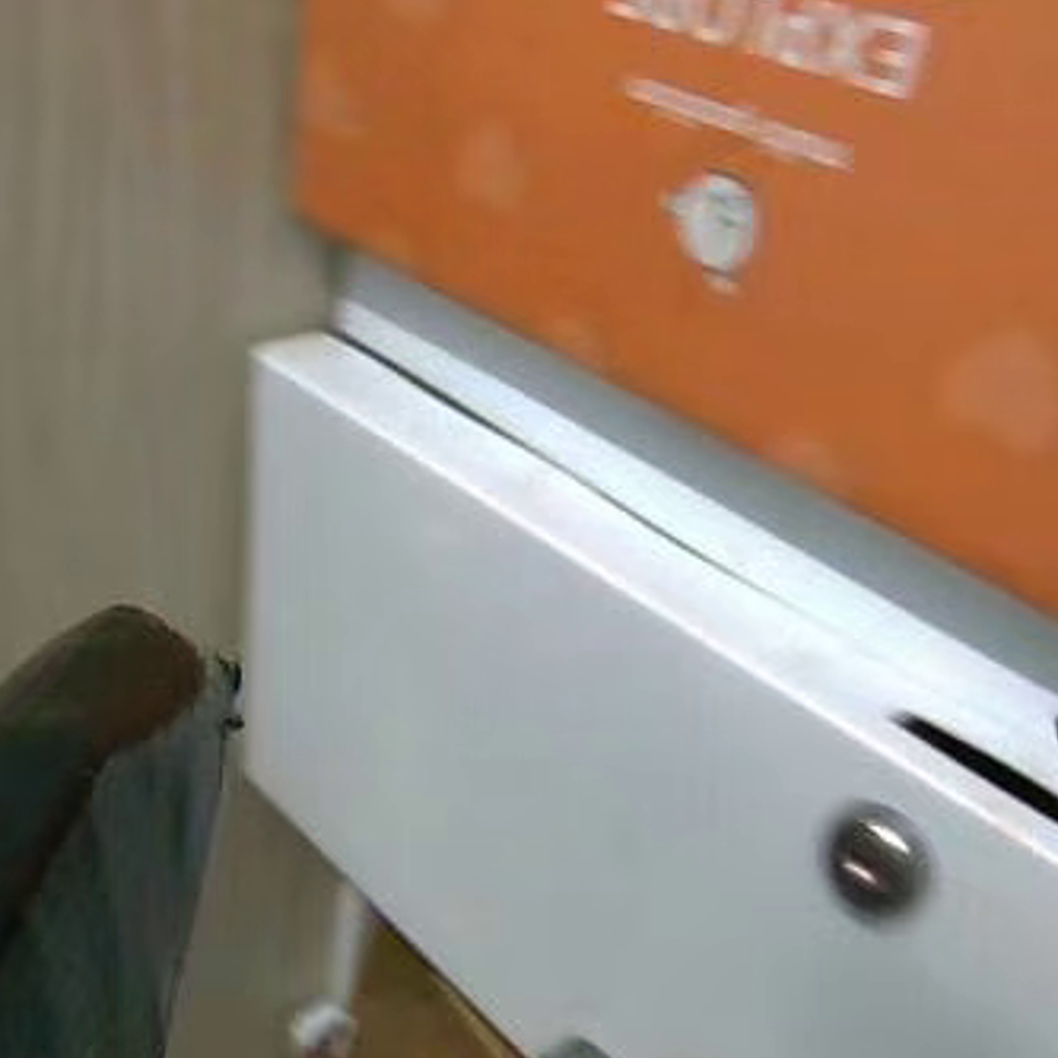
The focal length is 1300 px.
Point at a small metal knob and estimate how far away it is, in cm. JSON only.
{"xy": [878, 862], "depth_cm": 22.8}
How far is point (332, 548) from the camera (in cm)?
32.6
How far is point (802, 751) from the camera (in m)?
0.235
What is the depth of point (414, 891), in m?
0.342
